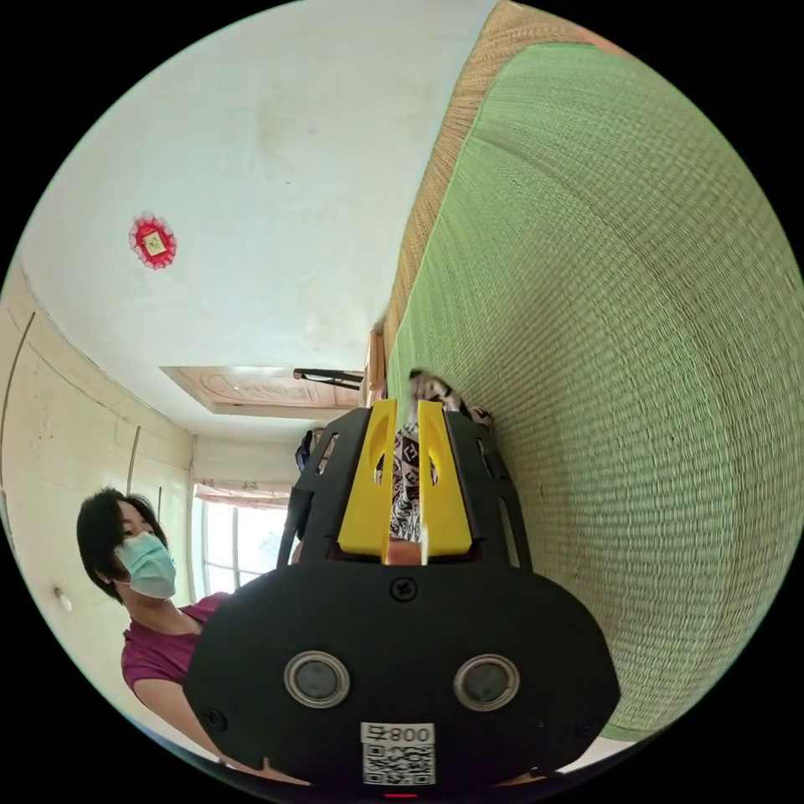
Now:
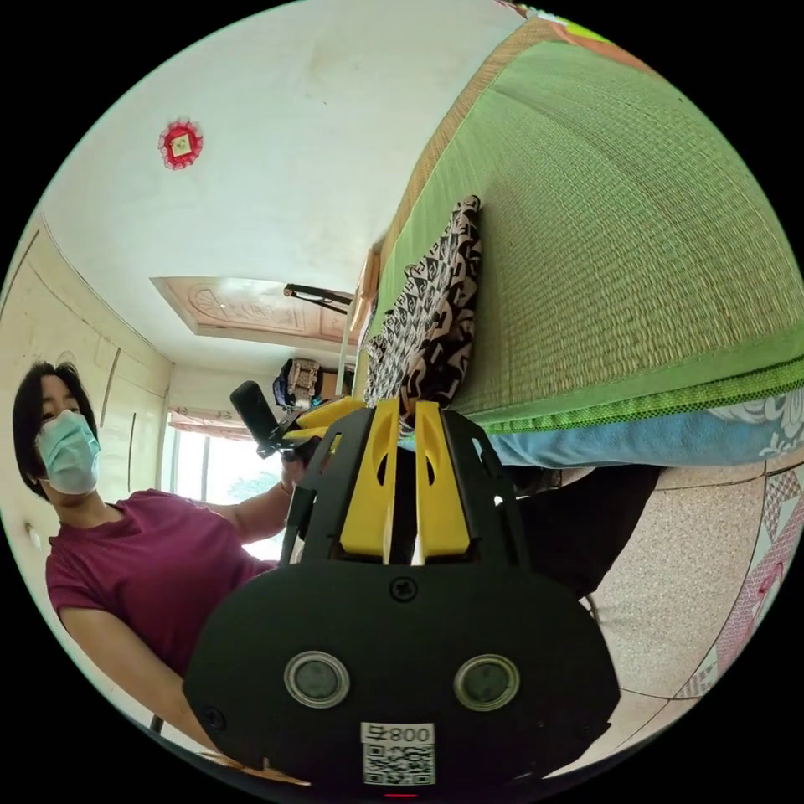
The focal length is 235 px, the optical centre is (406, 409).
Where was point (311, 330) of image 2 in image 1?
[326, 403]
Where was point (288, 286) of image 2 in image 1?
[296, 370]
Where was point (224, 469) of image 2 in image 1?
[255, 537]
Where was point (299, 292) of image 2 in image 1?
[308, 375]
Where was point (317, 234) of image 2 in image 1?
[315, 321]
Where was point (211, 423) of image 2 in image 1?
[238, 494]
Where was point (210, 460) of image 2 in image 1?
[239, 528]
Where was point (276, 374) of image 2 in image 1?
[298, 444]
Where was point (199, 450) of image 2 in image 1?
[228, 519]
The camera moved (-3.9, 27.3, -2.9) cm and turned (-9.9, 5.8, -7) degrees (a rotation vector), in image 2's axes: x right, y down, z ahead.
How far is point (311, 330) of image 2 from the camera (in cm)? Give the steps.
Match in image 1: (326, 403)
Lens distortion: too large to triangulate
Estimated depth ≈ 254.1 cm
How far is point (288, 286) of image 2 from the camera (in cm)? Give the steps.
Match in image 1: (296, 370)
Lens distortion: too large to triangulate
Estimated depth ≈ 163.9 cm
